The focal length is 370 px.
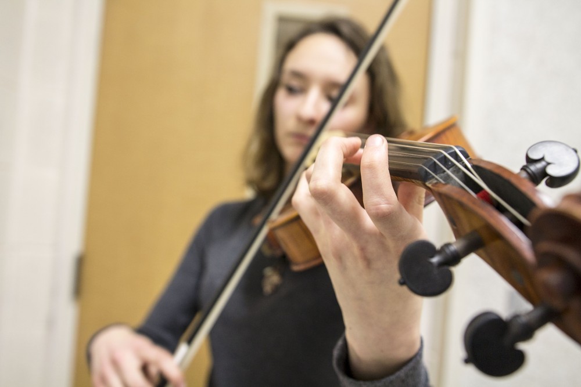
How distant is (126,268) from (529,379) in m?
0.98

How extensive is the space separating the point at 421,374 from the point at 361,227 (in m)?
0.16

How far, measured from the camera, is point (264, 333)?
61 centimetres

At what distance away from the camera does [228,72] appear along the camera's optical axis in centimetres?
100

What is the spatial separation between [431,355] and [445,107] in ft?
1.89

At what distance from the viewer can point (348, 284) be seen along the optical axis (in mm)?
289

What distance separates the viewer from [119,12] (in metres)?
1.02

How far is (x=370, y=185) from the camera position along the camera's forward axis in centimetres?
23

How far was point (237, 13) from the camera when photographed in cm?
99

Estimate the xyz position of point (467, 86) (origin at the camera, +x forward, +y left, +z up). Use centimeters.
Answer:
(82, -39, 24)

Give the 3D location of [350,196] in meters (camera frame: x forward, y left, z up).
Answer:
(0.25, -0.04, 0.00)

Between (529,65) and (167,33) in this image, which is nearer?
(529,65)

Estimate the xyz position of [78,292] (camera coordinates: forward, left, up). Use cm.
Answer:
(101, 58, -27)

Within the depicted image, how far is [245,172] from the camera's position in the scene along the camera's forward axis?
860mm

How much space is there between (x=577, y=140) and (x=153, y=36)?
3.25ft

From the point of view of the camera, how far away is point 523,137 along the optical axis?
26.9 inches

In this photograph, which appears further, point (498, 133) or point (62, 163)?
point (62, 163)

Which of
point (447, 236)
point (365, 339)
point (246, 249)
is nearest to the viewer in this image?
point (365, 339)

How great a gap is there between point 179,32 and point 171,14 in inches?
2.1

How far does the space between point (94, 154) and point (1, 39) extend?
33 cm

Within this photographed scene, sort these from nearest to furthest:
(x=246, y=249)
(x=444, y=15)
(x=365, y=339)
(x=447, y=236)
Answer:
(x=365, y=339), (x=246, y=249), (x=447, y=236), (x=444, y=15)

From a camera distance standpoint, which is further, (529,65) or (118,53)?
(118,53)

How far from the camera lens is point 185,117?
1.01m
